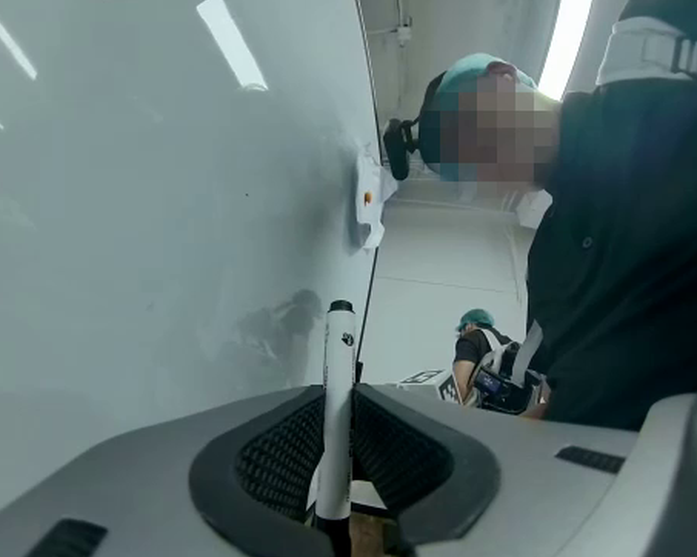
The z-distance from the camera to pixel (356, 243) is 44.3 cm.
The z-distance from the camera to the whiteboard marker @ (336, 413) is 10.8 cm.
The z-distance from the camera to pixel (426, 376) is 30.3 cm.
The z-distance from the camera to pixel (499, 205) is 245.3 cm.
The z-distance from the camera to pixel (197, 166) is 9.6 cm.
